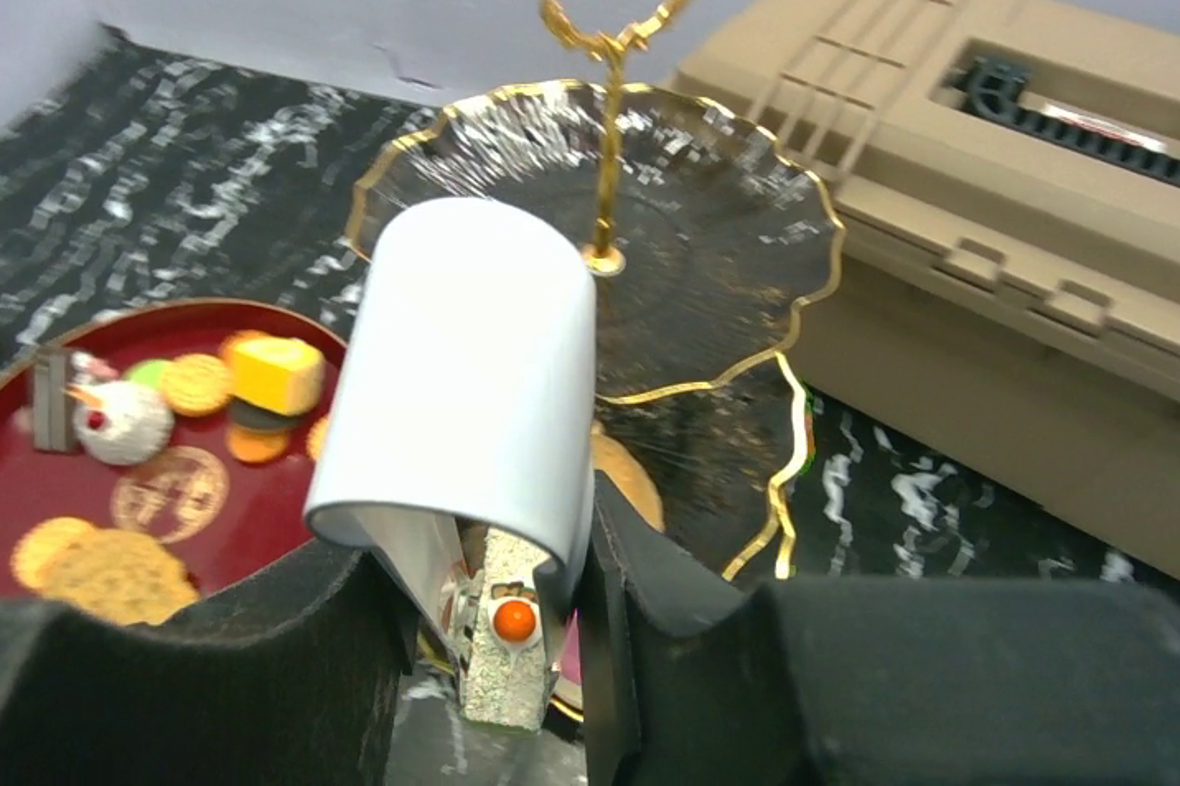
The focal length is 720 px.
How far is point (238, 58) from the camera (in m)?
0.766
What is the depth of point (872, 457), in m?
0.496
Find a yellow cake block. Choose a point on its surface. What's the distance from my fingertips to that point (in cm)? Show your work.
Where the fingertips would meet: pixel (500, 482), depth ≈ 14.9 cm
Yellow cake block: pixel (277, 364), depth ≈ 46.5 cm
Forward = object depth - fingertip depth = 46.5 - 14.9 = 31.6 cm
Right of the fingertips ≈ -16.2 cm
Down from the fingertips ≈ -3.9 cm
Distance = sqrt(forward^2 + right^2 + down^2) = sqrt(31.6^2 + (-16.2)^2 + (-3.9)^2) = 35.7 cm
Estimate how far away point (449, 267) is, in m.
0.103
